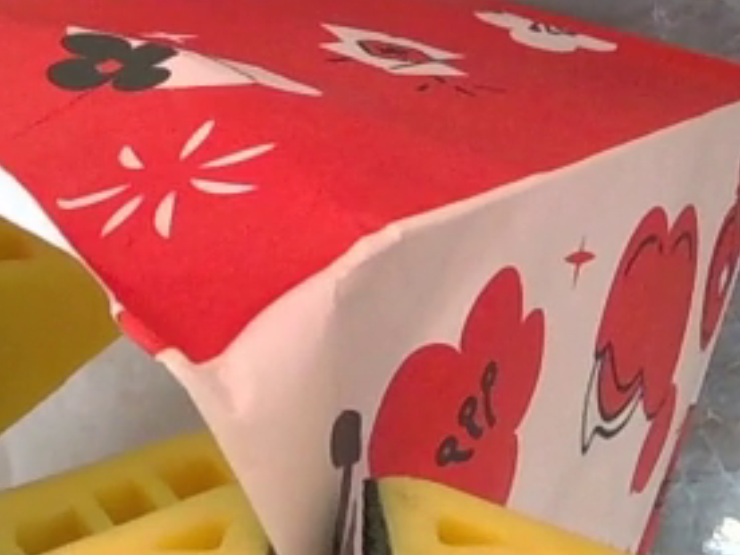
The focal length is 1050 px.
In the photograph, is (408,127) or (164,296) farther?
(408,127)

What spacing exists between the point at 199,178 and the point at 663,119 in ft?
0.339

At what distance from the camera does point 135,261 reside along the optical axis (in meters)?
0.089

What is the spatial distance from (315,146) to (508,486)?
0.186 ft

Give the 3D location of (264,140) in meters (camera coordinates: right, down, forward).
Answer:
(-0.012, -0.015, 0.114)

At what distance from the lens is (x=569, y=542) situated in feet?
0.263

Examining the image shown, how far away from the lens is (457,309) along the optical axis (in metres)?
0.113

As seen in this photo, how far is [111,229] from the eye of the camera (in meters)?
0.092

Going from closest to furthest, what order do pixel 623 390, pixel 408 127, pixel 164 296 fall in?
1. pixel 164 296
2. pixel 408 127
3. pixel 623 390

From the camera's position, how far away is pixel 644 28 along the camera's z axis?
310 mm

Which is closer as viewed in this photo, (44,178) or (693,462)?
(44,178)

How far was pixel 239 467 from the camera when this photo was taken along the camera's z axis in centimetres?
8.1

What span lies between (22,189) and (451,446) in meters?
0.056

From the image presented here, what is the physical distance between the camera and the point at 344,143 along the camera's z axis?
118mm

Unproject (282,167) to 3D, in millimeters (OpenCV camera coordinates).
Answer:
(-9, -11, 108)

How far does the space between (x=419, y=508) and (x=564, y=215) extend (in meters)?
0.060

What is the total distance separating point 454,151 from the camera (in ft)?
0.415

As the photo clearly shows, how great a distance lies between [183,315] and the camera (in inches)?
3.26

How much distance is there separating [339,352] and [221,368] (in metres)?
0.014

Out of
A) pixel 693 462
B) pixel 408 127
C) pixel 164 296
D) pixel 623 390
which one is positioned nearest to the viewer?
pixel 164 296

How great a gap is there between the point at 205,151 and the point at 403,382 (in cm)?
3.2

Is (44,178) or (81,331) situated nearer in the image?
(44,178)

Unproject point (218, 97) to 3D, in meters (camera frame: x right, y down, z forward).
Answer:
(-0.018, -0.022, 0.125)
